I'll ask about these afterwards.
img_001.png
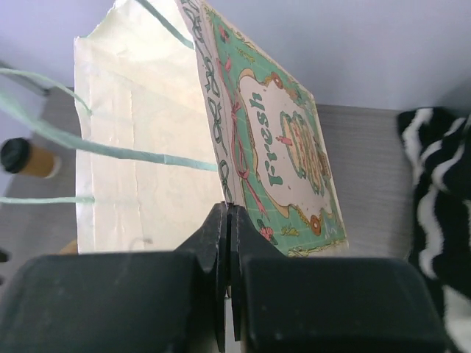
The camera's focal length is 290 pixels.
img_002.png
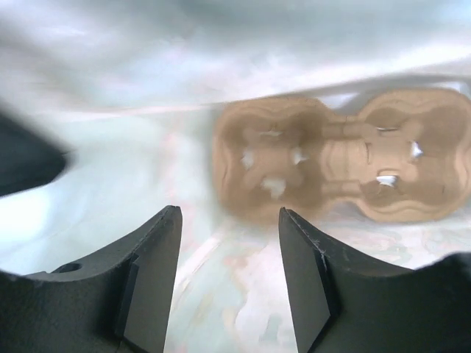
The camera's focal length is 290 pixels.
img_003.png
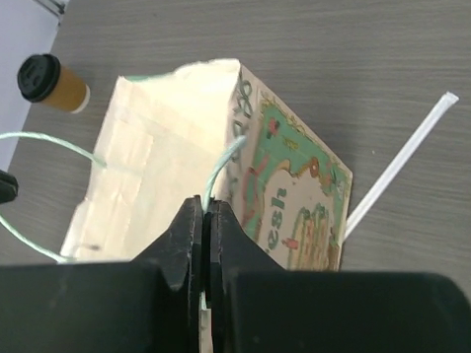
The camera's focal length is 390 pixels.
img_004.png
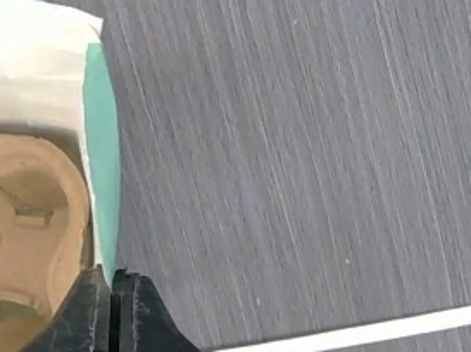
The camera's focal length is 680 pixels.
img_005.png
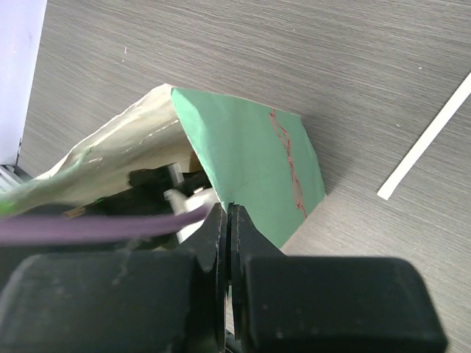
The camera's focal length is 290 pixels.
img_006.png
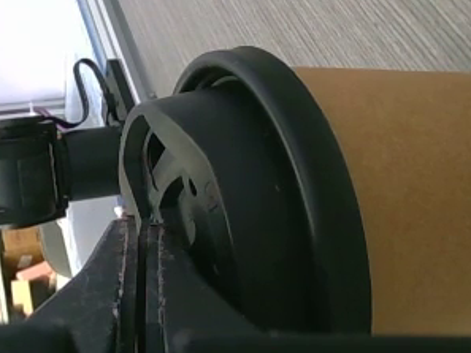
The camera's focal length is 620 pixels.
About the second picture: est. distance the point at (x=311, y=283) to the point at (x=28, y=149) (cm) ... 9.8
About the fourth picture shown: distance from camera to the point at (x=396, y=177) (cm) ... 45.4
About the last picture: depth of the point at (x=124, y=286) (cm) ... 9.8
